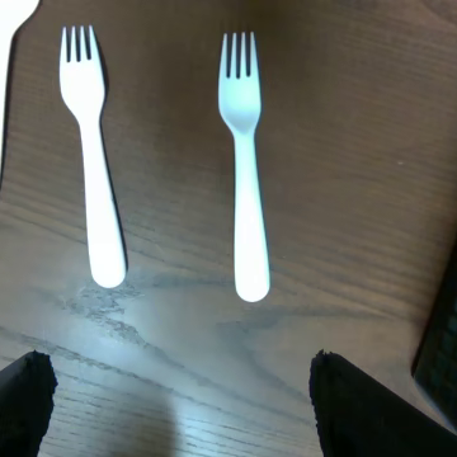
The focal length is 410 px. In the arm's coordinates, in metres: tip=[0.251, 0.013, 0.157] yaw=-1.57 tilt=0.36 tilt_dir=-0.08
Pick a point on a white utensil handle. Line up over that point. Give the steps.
White utensil handle: pixel (253, 277)
Spot straight below the gripper: (169, 255)
Error right in the picture ~ 0.054 m
Error up in the picture ~ -0.013 m
Picture right, in the arm's axes = (cos(yaw), sin(yaw)) = (cos(-1.57), sin(-1.57)) = (0.001, -1.000)
Picture up, in the arm's axes = (-sin(yaw), cos(yaw)) = (1.000, 0.001)
Move = error right * picture right + error up * picture up = 0.054 * (0.001, -1.000) + (-0.013) * (1.000, 0.001) = (-0.013, -0.054) m
Goal = tip + move = (0.251, 0.013) + (-0.013, -0.054) = (0.238, -0.041) m
Length of the move = sqrt((-0.013)**2 + (-0.054)**2) = 0.056 m
Lined up already (within 0.02 m)? 0.056 >= 0.02, so no
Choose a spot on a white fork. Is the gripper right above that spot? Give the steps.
White fork: pixel (239, 86)
Spot straight below the gripper: (169, 255)
Error right in the picture ~ 0.040 m
Error up in the picture ~ 0.103 m
Picture right, in the arm's axes = (cos(yaw), sin(yaw)) = (cos(-1.57), sin(-1.57)) = (0.001, -1.000)
Picture up, in the arm's axes = (-sin(yaw), cos(yaw)) = (1.000, 0.001)
Move = error right * picture right + error up * picture up = 0.040 * (0.001, -1.000) + 0.103 * (1.000, 0.001) = (0.103, -0.040) m
Goal = tip + move = (0.251, 0.013) + (0.103, -0.040) = (0.354, -0.027) m
Length of the move = sqrt(0.103**2 + (-0.040)**2) = 0.110 m
Lined up (within 0.02 m)? 0.110 >= 0.02, so no
